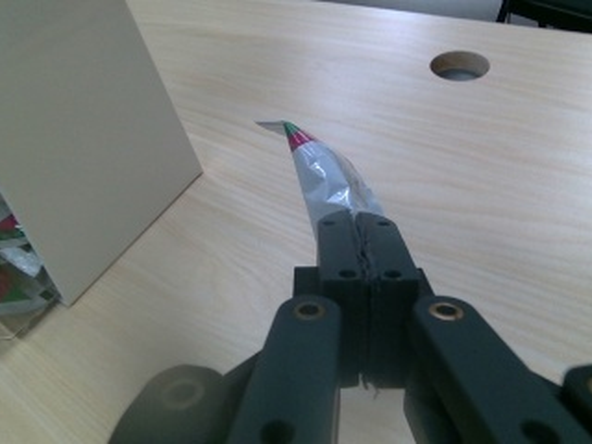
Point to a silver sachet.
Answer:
(324, 172)

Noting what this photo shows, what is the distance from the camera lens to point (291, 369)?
0.187ft

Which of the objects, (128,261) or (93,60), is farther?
(128,261)

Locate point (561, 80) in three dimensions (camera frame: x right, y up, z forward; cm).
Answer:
(20.8, 11.1, 30.2)

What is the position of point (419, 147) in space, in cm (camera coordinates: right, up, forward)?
(8.8, 5.4, 28.3)

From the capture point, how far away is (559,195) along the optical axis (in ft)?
0.772

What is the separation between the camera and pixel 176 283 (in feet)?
0.800

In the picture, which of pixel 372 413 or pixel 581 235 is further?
pixel 581 235

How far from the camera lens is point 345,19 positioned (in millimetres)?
423

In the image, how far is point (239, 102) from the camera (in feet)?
1.175

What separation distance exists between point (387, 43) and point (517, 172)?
0.645 ft

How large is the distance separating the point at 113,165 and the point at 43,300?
0.089 meters

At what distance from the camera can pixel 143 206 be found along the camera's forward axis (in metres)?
0.268

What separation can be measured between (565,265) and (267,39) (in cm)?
35.0

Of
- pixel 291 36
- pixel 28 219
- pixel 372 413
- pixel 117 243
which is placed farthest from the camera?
pixel 291 36

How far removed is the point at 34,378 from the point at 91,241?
78 mm

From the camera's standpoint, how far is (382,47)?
378 millimetres

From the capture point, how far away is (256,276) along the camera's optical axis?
0.237 m
